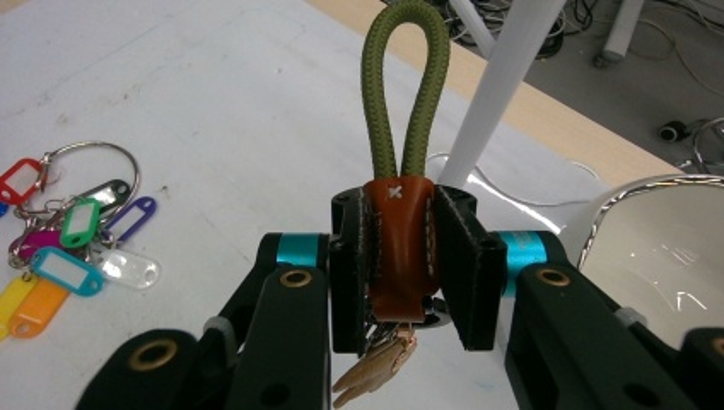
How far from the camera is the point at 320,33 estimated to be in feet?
1.27

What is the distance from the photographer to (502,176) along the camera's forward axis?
0.31 meters

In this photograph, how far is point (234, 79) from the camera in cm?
35.6

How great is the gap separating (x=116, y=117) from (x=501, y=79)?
32.5cm

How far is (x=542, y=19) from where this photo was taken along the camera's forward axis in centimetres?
16.2

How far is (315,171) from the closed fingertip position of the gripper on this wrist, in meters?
0.21

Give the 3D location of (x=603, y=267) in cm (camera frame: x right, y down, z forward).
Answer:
(15.8, 4.0, 23.9)

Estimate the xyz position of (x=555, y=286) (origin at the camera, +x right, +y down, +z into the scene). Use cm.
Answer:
(3.4, 1.4, 6.4)

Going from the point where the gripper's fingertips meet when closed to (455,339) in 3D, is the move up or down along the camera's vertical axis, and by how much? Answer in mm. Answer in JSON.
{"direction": "down", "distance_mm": 84}

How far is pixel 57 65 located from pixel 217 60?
0.507 ft

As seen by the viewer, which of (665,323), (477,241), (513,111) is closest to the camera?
(477,241)

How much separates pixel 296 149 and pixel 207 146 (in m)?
0.08

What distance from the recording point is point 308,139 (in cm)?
32.7

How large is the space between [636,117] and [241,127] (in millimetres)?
1320

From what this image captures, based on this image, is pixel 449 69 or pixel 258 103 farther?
pixel 449 69

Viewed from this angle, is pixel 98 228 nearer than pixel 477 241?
No

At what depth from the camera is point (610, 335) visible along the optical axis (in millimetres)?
53

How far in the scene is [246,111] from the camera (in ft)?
1.11

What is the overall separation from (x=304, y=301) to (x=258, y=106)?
0.31 m

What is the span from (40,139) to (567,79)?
1398 mm

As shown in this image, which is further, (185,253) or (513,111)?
(513,111)

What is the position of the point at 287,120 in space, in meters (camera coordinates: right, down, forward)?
(-0.066, -0.077, 0.336)

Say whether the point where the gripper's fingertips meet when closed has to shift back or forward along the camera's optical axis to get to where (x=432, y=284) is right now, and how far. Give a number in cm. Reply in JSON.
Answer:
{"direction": "back", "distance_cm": 2.2}

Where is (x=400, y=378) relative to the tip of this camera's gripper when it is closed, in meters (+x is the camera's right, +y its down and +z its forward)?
(0.017, 0.105, 0.131)

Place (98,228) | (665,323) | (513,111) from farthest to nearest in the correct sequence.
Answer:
(513,111)
(98,228)
(665,323)

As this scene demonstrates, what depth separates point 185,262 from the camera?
27.4cm

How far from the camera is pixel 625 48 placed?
120.8 centimetres
